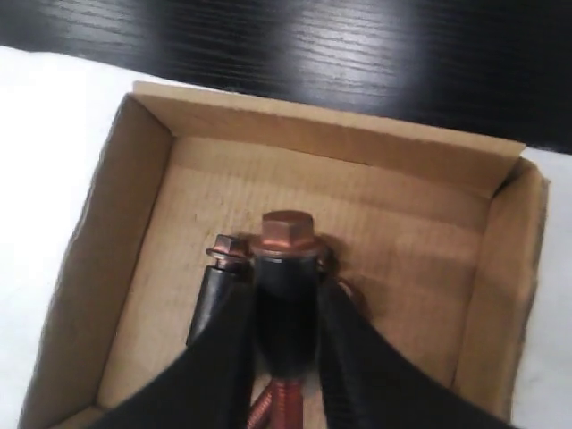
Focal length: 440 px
Is point x=408, y=413 located more distant from the camera compared to the black sleeve at x=286, y=316? Answer in JSON. Answer: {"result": false}
I need to know: is the copper bolt at x=288, y=235 over 5 cm from the camera? Answer in JSON. Answer: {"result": true}
Distance of point x=135, y=130 from the lens? Use centimetres. Answer in JSON. Answer: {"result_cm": 20.4}
Depth reading at point x=476, y=372? Use centimetres. Answer in JSON. Answer: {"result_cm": 15.4}
Work out how far point x=88, y=200 is from the camera's viewpoint. Use centimetres. Answer in JSON. Answer: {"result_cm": 19.0}
